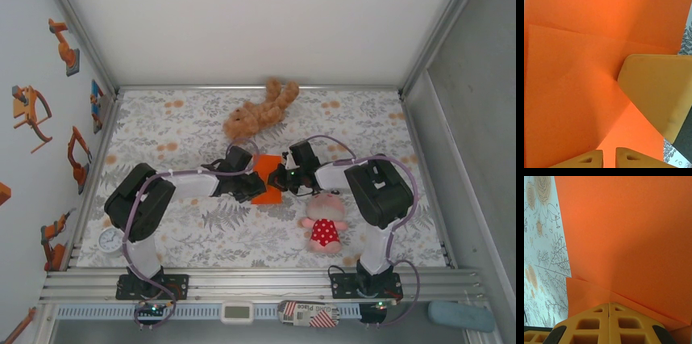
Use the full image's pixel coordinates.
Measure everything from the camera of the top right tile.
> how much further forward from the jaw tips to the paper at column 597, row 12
2.0 centimetres
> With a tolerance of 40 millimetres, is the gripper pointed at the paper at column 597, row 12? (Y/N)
N
